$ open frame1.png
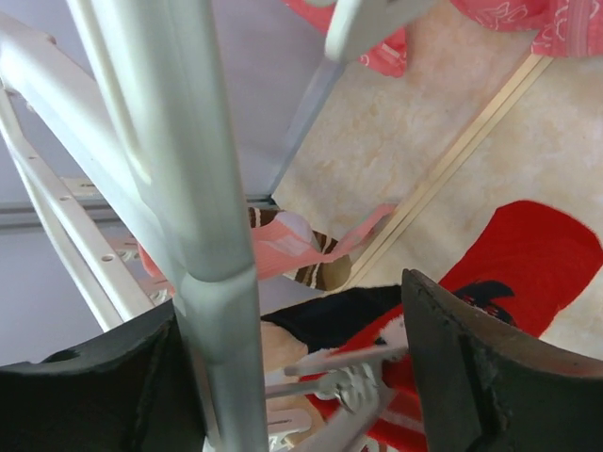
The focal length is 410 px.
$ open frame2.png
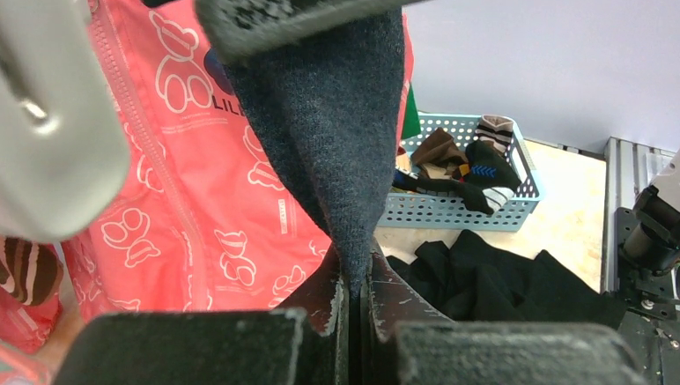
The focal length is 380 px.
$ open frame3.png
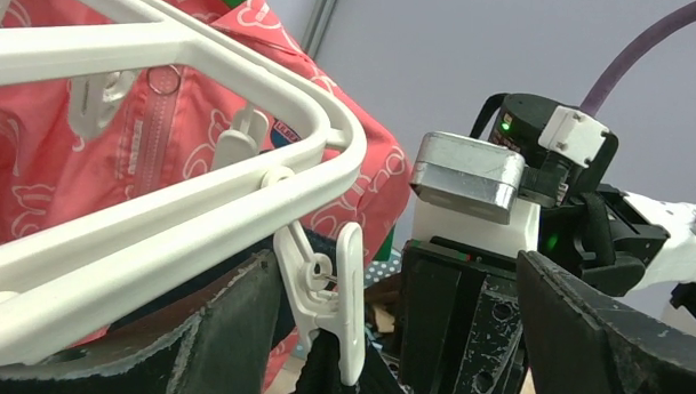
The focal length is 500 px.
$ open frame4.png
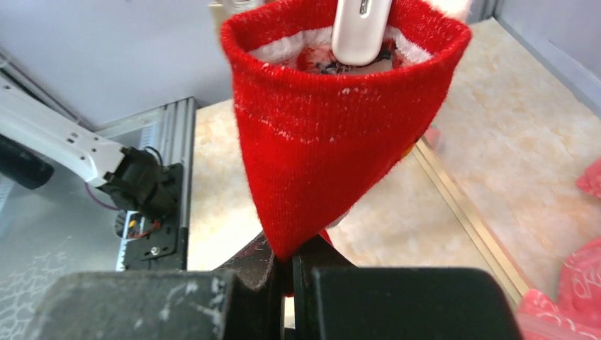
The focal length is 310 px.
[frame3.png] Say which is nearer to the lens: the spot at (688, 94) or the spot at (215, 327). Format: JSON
{"estimate": "spot at (215, 327)"}
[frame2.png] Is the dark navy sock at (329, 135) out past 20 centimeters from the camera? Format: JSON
{"estimate": false}
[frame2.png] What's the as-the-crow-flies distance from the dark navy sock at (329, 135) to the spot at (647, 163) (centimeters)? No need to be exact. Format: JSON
{"estimate_cm": 84}
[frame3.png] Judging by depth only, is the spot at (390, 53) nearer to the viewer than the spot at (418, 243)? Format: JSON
{"estimate": false}
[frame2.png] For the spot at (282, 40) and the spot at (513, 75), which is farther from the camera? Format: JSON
{"estimate": "spot at (513, 75)"}
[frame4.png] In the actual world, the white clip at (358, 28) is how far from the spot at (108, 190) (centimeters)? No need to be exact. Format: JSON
{"estimate_cm": 49}
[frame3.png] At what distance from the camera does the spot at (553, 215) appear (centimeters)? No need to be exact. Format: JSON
{"estimate_cm": 29}
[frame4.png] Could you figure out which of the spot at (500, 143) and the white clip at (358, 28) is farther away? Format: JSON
{"estimate": "spot at (500, 143)"}
